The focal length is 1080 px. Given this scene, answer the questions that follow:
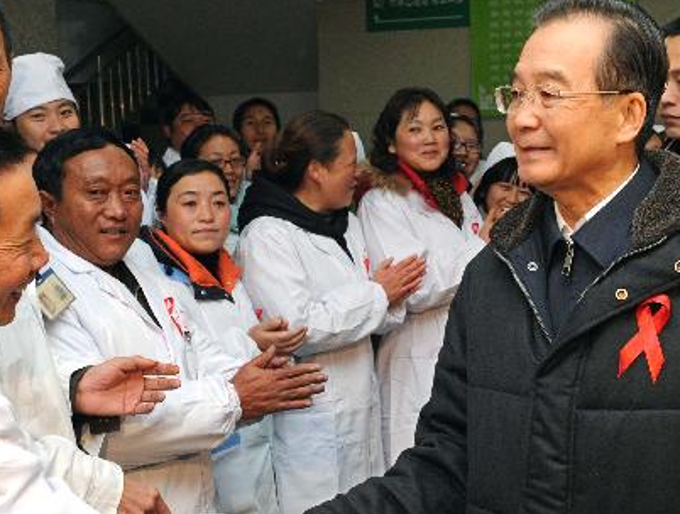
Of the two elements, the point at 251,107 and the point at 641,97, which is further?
the point at 251,107

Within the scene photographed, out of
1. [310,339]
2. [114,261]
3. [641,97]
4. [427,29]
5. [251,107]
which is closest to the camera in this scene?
[641,97]

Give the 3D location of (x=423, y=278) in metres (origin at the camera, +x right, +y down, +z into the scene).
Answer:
(0.28, 0.07, 3.57)

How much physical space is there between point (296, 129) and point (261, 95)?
5.66 m

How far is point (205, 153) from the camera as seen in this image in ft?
13.8

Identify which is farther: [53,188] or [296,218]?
[296,218]

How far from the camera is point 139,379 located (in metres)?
2.10

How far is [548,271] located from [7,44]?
1211 mm

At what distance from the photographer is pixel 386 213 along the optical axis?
3729 mm

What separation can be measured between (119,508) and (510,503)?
72 centimetres

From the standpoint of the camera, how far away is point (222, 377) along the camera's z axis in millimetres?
2495

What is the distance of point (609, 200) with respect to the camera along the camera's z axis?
5.32 feet

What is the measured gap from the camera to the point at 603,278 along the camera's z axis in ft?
5.00

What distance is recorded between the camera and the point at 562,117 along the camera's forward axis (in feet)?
5.20

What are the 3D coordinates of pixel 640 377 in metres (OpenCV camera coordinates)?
(0.41, 0.17, 1.48)

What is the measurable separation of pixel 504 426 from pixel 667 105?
51.6 inches

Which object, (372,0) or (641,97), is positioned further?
(372,0)

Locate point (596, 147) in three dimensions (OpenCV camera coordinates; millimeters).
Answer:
(376, -160, 1596)

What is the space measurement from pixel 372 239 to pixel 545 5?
2.11 m

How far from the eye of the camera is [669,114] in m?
2.63

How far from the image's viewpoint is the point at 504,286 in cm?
168

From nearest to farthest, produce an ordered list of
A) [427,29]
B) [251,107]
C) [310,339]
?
[310,339]
[251,107]
[427,29]

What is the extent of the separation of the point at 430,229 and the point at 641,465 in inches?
89.3
